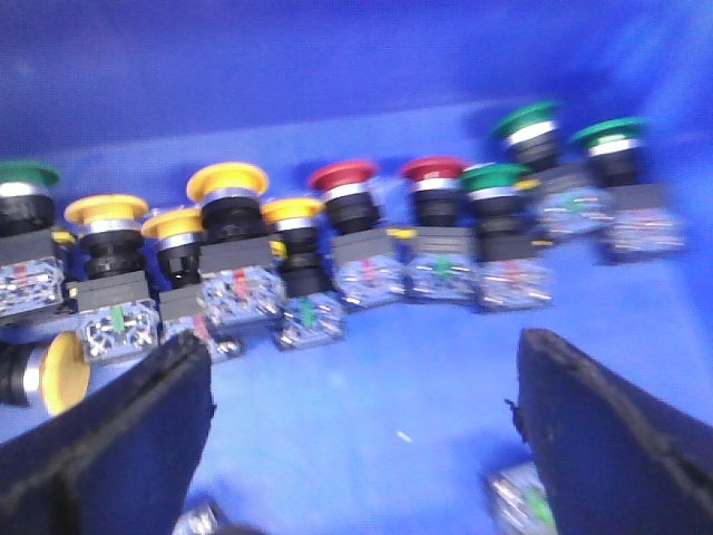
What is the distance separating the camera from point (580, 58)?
1.037 feet

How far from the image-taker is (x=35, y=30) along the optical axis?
221mm

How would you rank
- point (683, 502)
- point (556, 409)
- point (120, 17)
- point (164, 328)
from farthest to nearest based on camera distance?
point (164, 328)
point (120, 17)
point (556, 409)
point (683, 502)

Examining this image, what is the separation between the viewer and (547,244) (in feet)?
1.002

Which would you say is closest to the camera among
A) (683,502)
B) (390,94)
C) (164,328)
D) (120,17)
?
(683,502)

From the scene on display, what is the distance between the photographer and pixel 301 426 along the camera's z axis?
10.98 inches

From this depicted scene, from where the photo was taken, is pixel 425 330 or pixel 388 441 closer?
pixel 388 441

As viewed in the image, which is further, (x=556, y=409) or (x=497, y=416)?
(x=497, y=416)

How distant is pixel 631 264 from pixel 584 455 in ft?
0.871

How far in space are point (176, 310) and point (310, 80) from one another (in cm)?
13.4

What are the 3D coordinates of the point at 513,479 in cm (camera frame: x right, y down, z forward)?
(7.1, 10.8, 25.1)

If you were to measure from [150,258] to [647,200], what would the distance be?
0.267 m

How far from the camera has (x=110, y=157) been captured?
30.7 centimetres

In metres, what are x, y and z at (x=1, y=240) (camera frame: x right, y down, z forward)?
(-0.167, -0.001, 0.259)

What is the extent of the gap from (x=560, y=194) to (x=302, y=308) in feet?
0.497

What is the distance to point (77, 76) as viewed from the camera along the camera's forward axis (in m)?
0.250

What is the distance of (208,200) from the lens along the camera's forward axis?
256mm

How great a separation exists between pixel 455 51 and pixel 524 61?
47mm

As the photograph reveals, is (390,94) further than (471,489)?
Yes

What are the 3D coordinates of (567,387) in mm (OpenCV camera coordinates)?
(34, 23, 88)

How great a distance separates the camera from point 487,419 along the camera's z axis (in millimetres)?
288

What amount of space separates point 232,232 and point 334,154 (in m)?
0.098

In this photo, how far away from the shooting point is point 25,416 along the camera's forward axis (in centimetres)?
26.4
